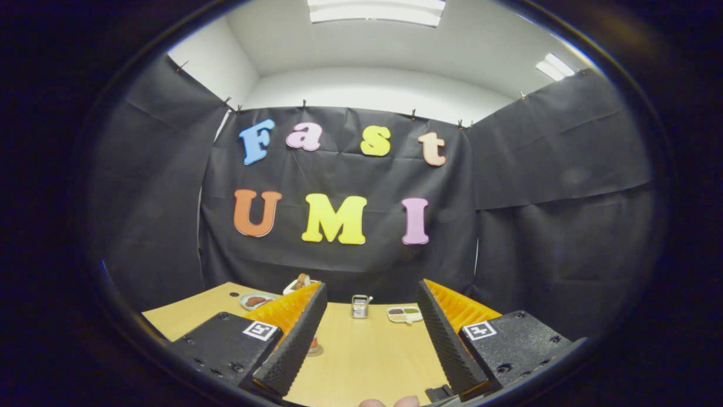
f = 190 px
Depth estimate for pixel 365,84, please. Reply in plain English.
=> It's 147.6 cm away.
Which is closer to the camera if you compare pixel 342,124 and the point located at 404,313? Reply in plain English.
=> The nearer one is the point located at 404,313.
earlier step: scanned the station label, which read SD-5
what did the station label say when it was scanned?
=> SD-5
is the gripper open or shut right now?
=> the gripper is open, with a wide gap between its jaws.
Work out how far pixel 406,117 is from the camera's viewpoint. Reply in plain English.
=> The camera is 129.4 cm from pixel 406,117.
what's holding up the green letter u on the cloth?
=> the letter u is actually orange-red, not green, and i can't tell what's holding it up.
Based on this photo, what's the distance between the point located at 404,313 and pixel 342,124? Reply in plain English.
=> Around 135.1 cm, point to point.
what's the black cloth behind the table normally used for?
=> covering the background
